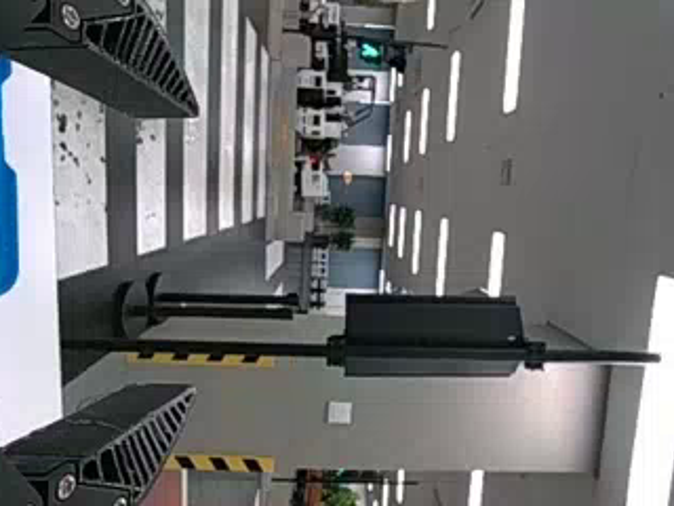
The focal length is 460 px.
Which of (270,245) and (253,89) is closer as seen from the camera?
(253,89)

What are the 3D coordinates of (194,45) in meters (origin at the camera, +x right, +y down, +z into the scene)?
(-1.021, -1.501, 3.334)

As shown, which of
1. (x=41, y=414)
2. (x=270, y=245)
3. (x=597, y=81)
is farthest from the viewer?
(x=270, y=245)

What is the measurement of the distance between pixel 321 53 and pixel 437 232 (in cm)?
342.0

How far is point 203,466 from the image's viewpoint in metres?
2.54

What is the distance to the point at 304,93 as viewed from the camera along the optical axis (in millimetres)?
7403

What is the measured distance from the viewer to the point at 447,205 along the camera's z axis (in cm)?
620.4

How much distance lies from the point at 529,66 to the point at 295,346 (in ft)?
10.97

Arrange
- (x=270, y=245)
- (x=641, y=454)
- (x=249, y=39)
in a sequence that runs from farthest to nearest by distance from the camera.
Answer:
(x=270, y=245)
(x=249, y=39)
(x=641, y=454)

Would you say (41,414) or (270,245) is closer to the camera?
(41,414)

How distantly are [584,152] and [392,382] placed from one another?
1.92m

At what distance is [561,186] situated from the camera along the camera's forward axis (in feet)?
10.22

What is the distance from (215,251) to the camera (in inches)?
154.97

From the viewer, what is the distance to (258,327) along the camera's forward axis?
262.4cm

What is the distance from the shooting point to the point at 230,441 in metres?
2.50

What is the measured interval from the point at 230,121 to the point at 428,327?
10.737ft

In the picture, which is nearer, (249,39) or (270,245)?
(249,39)

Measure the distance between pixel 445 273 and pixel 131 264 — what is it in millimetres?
4481

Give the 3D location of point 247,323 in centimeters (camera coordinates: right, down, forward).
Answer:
(-51.0, 40.5, 265.9)

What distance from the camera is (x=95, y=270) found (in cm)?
210.6

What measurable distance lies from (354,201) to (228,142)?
6119mm

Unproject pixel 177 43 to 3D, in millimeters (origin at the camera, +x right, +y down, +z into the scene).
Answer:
(-1030, -1367, 3011)

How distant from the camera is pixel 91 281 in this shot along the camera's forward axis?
2073 millimetres
